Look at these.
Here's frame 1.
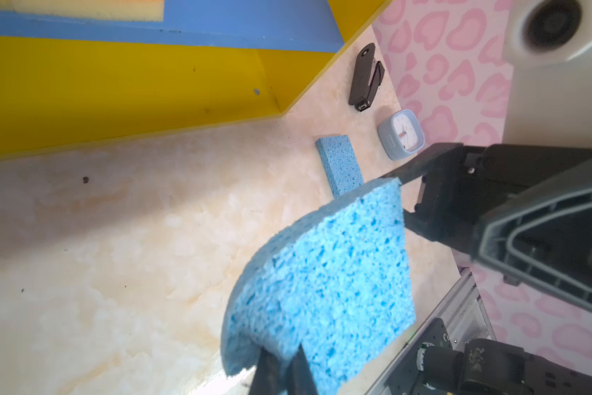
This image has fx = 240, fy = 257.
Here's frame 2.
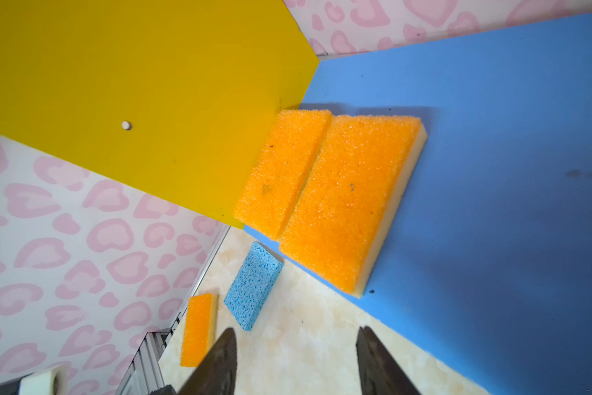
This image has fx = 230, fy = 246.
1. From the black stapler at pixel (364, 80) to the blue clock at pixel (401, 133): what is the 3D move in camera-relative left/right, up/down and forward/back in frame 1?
right 0.087 metres, then down 0.096 metres, then forward 0.020 metres
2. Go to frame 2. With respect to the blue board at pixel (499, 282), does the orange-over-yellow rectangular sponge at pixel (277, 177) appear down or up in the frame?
up
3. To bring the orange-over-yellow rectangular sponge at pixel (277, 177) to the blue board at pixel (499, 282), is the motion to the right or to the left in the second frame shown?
right
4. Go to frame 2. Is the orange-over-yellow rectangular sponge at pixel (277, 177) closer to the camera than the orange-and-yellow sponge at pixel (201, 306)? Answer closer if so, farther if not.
closer
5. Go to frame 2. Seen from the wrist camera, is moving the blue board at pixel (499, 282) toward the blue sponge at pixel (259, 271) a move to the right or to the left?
left
